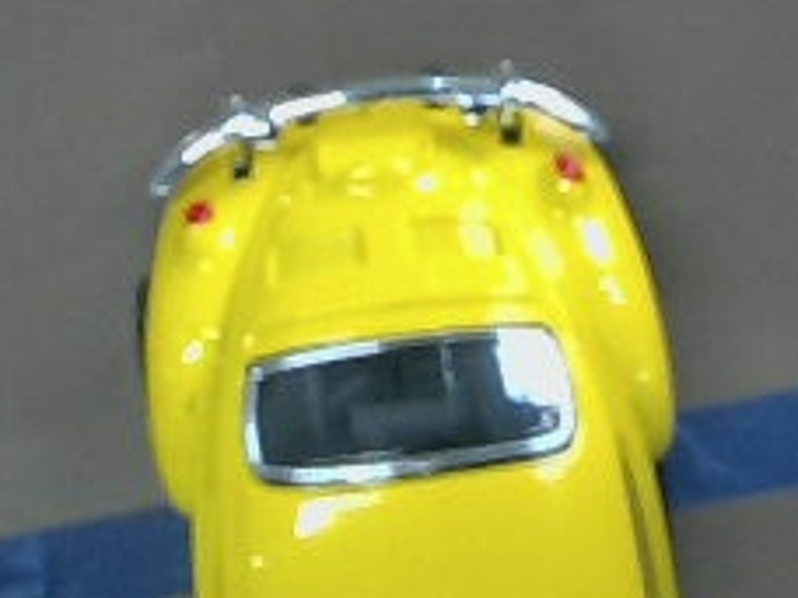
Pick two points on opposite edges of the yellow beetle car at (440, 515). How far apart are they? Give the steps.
Real size ≈ 4.0 cm
Edge pixels: (194, 543), (657, 491)
Size in the image = √((657 - 194)² + (543 - 491)²) = 466 px
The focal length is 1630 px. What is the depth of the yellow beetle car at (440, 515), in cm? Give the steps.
Distance from the camera = focal length · real size / size in the image = 1630 · 4.0 / 466 = 14.0 cm
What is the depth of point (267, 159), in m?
0.149
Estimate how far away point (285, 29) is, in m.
0.159
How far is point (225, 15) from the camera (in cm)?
15.9
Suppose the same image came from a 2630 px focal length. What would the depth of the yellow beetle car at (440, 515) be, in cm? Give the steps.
Distance from the camera = focal length · real size / size in the image = 2630 · 4.0 / 466 = 22.6 cm
